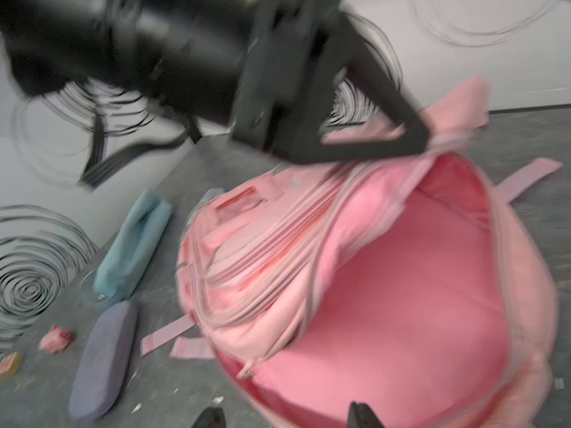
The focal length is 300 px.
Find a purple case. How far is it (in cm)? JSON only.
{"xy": [104, 361], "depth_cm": 39.9}
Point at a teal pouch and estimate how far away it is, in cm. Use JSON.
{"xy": [133, 249], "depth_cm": 52.7}
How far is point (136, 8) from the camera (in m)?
0.116
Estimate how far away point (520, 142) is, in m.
0.416
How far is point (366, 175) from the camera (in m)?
0.167
